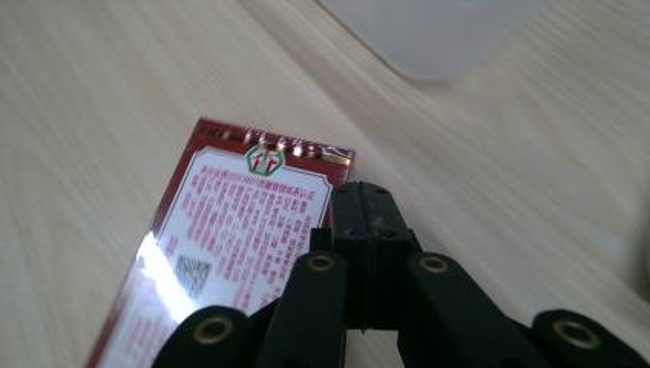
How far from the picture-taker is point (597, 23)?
155 mm

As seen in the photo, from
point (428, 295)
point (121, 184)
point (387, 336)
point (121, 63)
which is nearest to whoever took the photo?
point (428, 295)

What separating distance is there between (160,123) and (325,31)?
8.9cm

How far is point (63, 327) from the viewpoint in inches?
4.78

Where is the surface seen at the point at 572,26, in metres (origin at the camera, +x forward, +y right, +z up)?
(0.155, 0.116, 0.074)

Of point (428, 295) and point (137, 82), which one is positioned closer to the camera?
point (428, 295)

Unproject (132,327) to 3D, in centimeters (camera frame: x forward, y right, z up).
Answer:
(12.0, -7.0, -5.2)

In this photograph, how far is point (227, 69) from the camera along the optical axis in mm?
158

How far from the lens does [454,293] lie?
0.062 meters

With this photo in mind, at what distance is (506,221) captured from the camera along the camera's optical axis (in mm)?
125

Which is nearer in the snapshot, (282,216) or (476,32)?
(282,216)

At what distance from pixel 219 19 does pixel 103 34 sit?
0.203 ft

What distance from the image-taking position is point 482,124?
0.140 m

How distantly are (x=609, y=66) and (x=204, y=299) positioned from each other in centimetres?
19.6

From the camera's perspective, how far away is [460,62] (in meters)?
0.149

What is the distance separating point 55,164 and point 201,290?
0.090 metres

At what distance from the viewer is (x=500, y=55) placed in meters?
0.152

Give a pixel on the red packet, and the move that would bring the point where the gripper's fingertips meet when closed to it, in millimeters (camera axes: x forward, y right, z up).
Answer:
(230, 253), offset (15, -45, -20)
